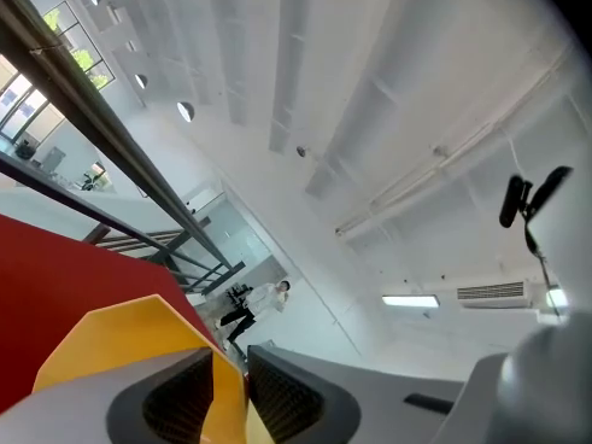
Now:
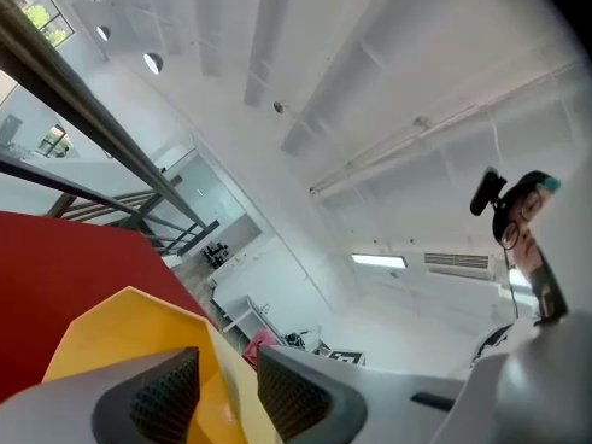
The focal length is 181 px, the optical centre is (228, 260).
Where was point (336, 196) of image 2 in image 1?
[363, 236]
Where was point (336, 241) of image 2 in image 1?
[366, 284]
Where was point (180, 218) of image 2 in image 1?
[206, 258]
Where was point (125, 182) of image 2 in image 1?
[157, 221]
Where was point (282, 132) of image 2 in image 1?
[306, 175]
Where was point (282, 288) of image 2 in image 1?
[308, 333]
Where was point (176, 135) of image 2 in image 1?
[206, 180]
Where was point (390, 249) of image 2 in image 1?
[421, 288]
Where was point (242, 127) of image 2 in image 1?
[268, 172]
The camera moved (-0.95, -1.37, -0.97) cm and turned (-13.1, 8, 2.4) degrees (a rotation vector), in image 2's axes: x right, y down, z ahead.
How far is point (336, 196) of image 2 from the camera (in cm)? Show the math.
In image 1: (363, 236)
Lens distortion: too large to triangulate
Depth ≈ 352.2 cm
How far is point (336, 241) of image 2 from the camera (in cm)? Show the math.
In image 1: (366, 284)
Lens distortion: too large to triangulate
Depth ≈ 428.6 cm
